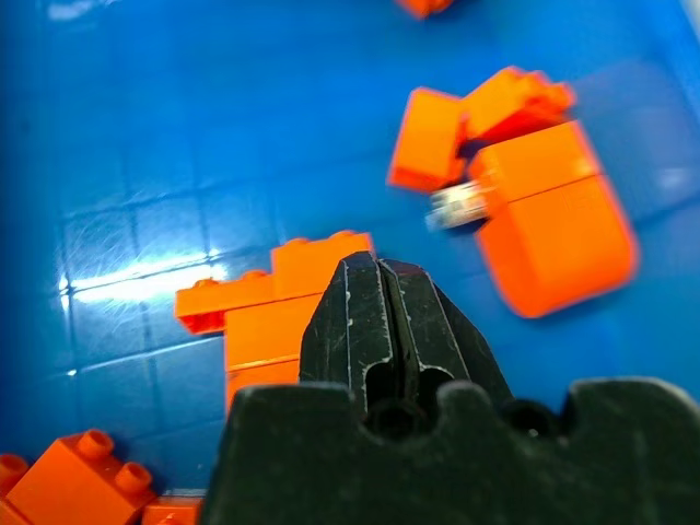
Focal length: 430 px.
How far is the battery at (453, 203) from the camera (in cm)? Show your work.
Real size ≈ 1.3 cm
Opposite edges: (448, 187), (460, 227)
Apparent size = √((460 - 448)² + (227 - 187)²) = 42 px
Distance = focal length · real size / apparent size = 430 · 1.3 / 42 = 13.3 cm
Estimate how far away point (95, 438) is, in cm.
12.0
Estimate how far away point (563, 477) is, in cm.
4.9
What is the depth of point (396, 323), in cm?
7.6
